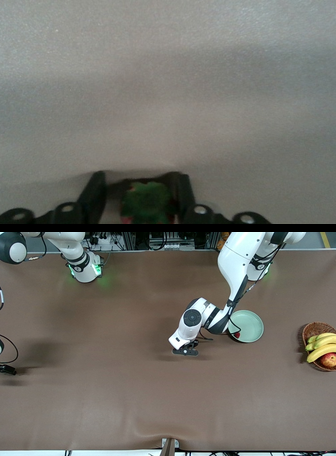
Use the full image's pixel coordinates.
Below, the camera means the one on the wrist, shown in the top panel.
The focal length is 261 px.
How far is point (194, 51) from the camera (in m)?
0.144
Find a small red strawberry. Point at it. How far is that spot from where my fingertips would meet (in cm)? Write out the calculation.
Where the fingertips would meet: pixel (140, 197), depth ≈ 16.4 cm
Small red strawberry: pixel (148, 220), depth ≈ 13.2 cm
Forward = object depth − fingertip depth = 13.2 − 16.4 = -3.2 cm
Right of the fingertips ≈ 0.6 cm
Down from the fingertips ≈ 0.0 cm
Distance = √(forward² + right² + down²) = √((-3.2)² + 0.6² + 0.0²) = 3.3 cm
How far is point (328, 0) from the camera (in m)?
0.144
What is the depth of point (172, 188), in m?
0.156
